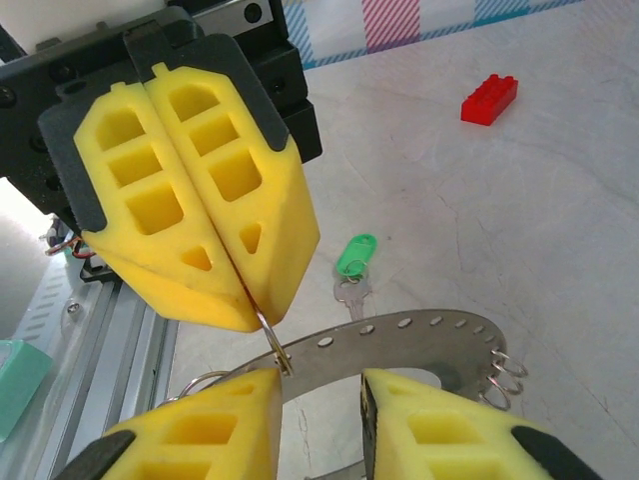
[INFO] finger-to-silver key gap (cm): 19.8
